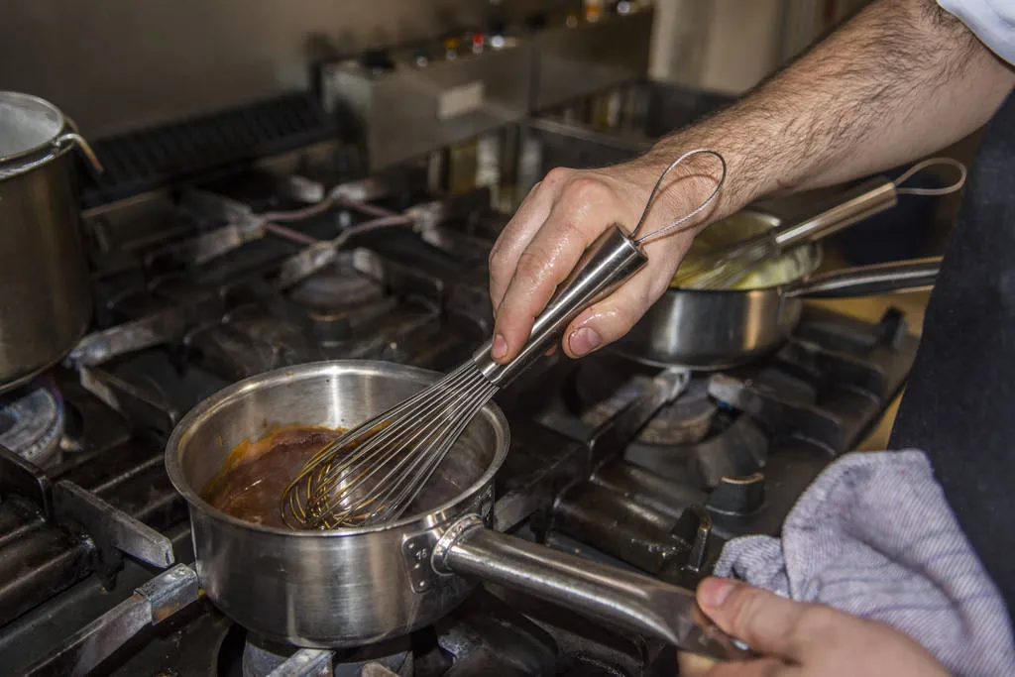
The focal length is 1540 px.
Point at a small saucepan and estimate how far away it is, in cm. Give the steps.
Pixel: (393, 551)
Edges: (166, 462), (742, 652)
Size in pixels = sqrt((742 - 166)^2 + (652 - 462)^2) = 607 px
Actual size: about 27.5 cm
Distance from the camera = focal length * actual size / size in pixels = 1540 * 27.5 / 607 = 69.8 cm
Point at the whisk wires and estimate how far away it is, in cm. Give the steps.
Pixel: (385, 458)
Edges: (291, 526), (489, 381)
Size in pixels = sqrt((489 - 291)^2 + (526 - 381)^2) = 245 px
Actual size: about 12.7 cm
Distance from the camera = focal length * actual size / size in pixels = 1540 * 12.7 / 245 = 79.8 cm
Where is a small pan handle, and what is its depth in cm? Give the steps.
Pixel: (585, 589)
Edges: (441, 540), (749, 652)
Size in pixels = sqrt((749 - 441)^2 + (652 - 540)^2) = 328 px
Actual size: about 14.2 cm
Distance from the camera = focal length * actual size / size in pixels = 1540 * 14.2 / 328 = 66.7 cm
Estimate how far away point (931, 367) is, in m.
0.782
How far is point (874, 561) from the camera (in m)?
0.728
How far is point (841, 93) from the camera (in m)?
0.900
